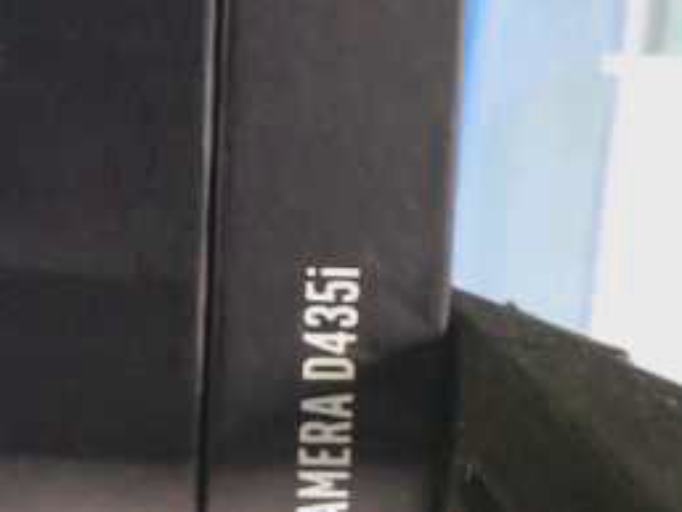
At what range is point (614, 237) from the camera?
28.9cm

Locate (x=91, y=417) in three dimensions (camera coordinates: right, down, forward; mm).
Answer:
(-21, 13, 142)

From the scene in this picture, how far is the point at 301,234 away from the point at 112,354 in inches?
0.72

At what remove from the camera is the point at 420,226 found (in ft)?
0.469

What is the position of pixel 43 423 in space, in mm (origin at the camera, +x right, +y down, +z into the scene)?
(-25, 14, 141)

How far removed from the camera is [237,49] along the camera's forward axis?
13.8cm

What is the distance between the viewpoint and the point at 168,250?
0.140 meters

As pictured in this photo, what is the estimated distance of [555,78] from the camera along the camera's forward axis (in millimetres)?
351

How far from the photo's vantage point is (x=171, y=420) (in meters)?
0.143

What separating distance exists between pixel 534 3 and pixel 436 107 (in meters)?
0.235

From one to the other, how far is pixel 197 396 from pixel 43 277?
0.016m

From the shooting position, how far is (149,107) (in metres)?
0.137

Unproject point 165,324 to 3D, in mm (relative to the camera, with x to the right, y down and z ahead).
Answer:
(-14, 6, 141)

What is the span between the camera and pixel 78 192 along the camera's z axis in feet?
0.453

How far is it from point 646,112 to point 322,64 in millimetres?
158

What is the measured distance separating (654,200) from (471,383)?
15.6cm

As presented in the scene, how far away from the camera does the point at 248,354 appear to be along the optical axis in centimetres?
14.3

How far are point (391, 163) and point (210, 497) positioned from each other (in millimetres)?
32
